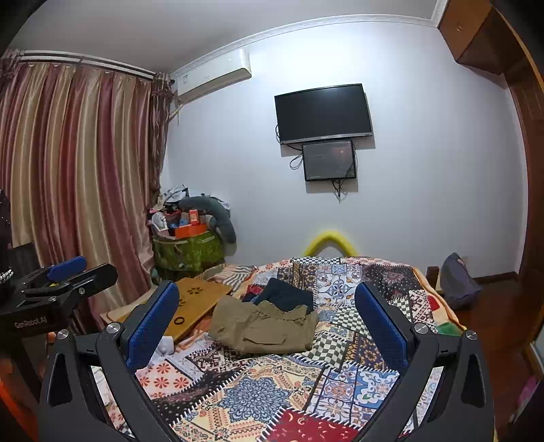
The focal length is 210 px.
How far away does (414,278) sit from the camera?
2.195 ft

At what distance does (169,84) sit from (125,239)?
71.52 inches

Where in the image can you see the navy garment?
(285, 294)

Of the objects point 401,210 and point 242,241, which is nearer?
point 401,210

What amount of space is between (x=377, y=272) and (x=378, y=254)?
0.873m

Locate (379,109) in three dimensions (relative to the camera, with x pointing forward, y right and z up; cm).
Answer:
(127.4, 87.5, 89.2)

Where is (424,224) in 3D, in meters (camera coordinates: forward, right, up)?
(1.321, 1.246, 0.011)

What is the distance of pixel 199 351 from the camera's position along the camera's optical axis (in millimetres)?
525

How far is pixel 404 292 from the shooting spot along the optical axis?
60.9cm

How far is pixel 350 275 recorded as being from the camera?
82.8 centimetres

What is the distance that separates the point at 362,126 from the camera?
1.307m

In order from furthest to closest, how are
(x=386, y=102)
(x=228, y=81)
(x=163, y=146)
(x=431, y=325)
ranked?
(x=163, y=146) → (x=228, y=81) → (x=386, y=102) → (x=431, y=325)

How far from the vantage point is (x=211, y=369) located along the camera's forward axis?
0.448m

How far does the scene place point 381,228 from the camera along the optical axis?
147.0 centimetres

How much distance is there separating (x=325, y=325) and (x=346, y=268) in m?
0.412

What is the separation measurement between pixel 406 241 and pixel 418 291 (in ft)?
3.340

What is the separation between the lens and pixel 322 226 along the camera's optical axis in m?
1.657

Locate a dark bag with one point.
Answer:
[458,282]
